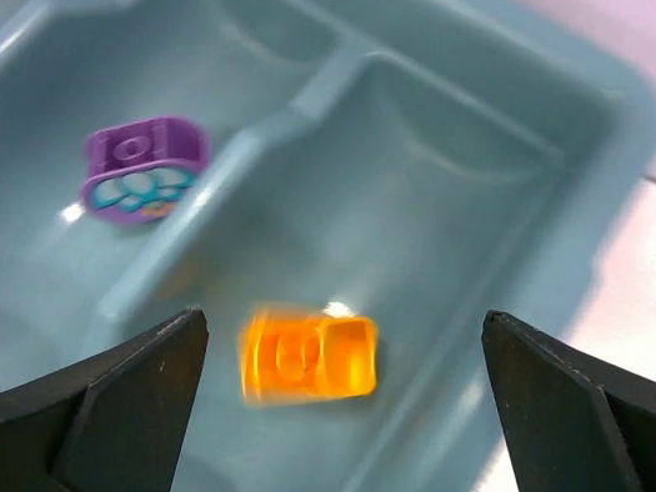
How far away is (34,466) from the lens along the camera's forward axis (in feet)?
0.230

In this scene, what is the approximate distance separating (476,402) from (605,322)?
13.4 cm

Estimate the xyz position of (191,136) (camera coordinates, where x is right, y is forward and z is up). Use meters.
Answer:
(-0.067, 0.244, 0.054)

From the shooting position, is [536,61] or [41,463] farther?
[536,61]

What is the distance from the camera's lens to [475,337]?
0.599 ft

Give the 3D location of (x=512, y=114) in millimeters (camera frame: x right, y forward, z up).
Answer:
(83, 218, 59)

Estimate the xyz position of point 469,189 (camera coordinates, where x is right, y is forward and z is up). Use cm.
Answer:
(7.5, 25.9, 3.0)

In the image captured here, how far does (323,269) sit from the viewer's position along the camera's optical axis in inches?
9.80

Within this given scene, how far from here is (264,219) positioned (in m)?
0.233

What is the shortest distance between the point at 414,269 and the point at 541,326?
0.316 feet

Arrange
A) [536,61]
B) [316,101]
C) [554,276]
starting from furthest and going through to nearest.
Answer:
[316,101] → [536,61] → [554,276]

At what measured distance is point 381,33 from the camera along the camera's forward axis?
231mm

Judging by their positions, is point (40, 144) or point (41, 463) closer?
point (41, 463)

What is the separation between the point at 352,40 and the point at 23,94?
156 mm

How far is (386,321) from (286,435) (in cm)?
7.2

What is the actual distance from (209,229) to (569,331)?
136mm

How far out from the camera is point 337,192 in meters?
0.256

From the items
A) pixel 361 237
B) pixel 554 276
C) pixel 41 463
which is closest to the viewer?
pixel 41 463

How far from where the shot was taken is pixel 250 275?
240 millimetres

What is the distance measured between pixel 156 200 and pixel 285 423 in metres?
0.125

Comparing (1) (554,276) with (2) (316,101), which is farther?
(2) (316,101)

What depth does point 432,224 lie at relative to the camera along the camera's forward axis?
25.7 cm

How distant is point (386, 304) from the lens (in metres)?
0.246
